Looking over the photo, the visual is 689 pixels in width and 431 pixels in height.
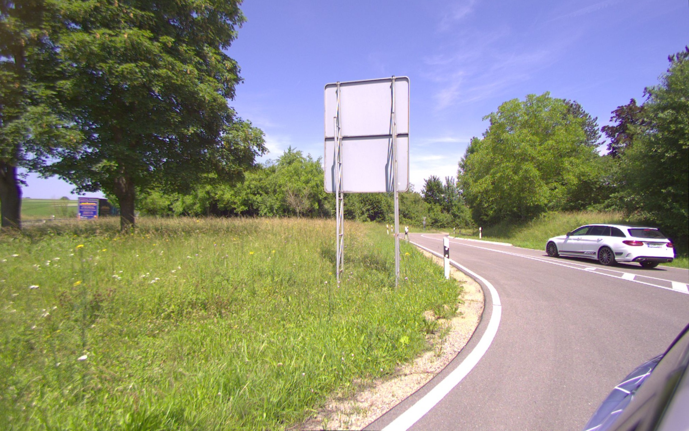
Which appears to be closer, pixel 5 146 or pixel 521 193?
pixel 5 146

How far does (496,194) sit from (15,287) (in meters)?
38.6

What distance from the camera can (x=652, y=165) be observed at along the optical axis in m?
16.9

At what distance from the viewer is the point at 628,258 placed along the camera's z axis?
11.8 meters

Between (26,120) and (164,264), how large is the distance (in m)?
7.24

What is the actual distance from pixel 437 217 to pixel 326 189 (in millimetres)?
70003

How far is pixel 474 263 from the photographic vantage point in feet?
37.7

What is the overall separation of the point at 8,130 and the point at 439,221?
2844 inches

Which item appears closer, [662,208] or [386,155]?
[386,155]

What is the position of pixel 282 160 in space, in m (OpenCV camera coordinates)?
(-7.95, -6.74, 49.13)

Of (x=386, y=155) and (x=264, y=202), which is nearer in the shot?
(x=386, y=155)

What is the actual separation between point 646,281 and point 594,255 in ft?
15.2

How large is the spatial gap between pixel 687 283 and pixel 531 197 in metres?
22.1

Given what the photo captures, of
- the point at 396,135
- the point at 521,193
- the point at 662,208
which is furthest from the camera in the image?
the point at 521,193

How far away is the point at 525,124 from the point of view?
110 feet

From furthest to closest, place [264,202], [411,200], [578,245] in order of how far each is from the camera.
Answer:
[411,200] → [264,202] → [578,245]

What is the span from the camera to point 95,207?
50284 mm

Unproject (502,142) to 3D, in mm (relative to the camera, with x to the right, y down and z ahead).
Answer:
(15822, -6458, 34657)

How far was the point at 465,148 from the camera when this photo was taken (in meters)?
48.1

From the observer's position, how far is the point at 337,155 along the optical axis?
26.2 feet

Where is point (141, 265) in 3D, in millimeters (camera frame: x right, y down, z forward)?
(-3775, 985, 6785)

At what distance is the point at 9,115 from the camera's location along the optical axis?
1016cm

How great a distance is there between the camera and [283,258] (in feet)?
27.0
